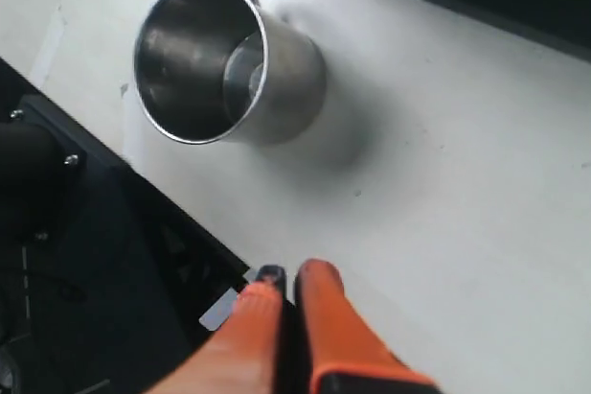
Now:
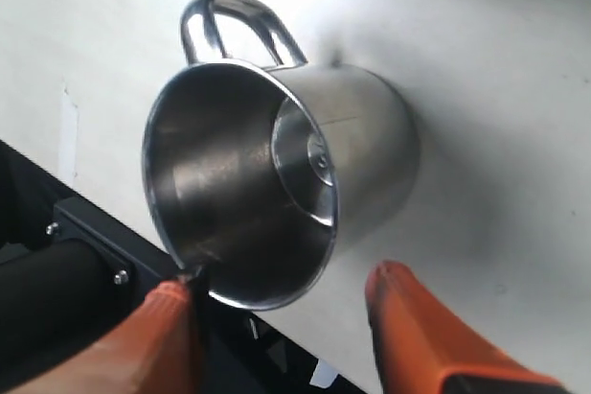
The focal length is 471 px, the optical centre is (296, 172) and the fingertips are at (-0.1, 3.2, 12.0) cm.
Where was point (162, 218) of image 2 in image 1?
[138, 63]
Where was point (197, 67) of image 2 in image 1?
out of view
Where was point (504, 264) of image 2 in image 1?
[362, 176]
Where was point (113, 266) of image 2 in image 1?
[67, 149]
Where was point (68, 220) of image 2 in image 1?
[32, 110]
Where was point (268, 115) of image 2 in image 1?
[233, 41]
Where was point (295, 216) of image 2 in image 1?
[222, 115]
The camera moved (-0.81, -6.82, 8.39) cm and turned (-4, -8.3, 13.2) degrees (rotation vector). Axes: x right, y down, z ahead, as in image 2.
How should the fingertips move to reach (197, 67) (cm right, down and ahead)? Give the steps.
Same point in image 1: out of view, so can't triangulate
Depth by eye ≈ 15.8 cm
Right of the camera = (x - centre x) × depth / focal length = (197 - 296) × 15.8 / 471 = -3.3 cm
Down from the camera = (y - centre y) × depth / focal length = (67 - 172) × 15.8 / 471 = -3.5 cm
From the fingertips = (right, down, depth) - fingertips = (-3.3, -3.5, 15.8) - (-0.1, 3.2, 12.0) = (-3.2, -6.7, 3.8) cm
If I closed now, would that point be between the fingertips? no
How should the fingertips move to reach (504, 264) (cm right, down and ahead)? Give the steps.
Same point in image 1: (362, 176)
Lens distortion: small
Without the rotation = (362, 176) rotated by (4, 8.3, -13.2) degrees = (429, 119)
Parallax in y = 119 - 264 = -145 px
Pixels from centre = 119 - 172 = -53 px
Depth = (focal length × move down - pixels from centre × move ahead) / parallax = (471 × (-6.82) - (-53) × 8.39) / (-145) = (-3212.22 - (-444.67)) / (-145) = -2767.55 / (-145) = 19.1 cm
Right of the camera = (x - centre x) × depth / focal length = (504 - 296) × 19.1 / 471 = 8.4 cm
Down from the camera = (y - centre y) × depth / focal length = (264 - 172) × 19.1 / 471 = 3.7 cm
From the fingertips = (right, down, depth) - fingertips = (8.4, 3.7, 19.1) - (-0.1, 3.2, 12.0) = (8.5, 0.5, 7.1) cm
If I closed now, would that point be between the fingertips? no
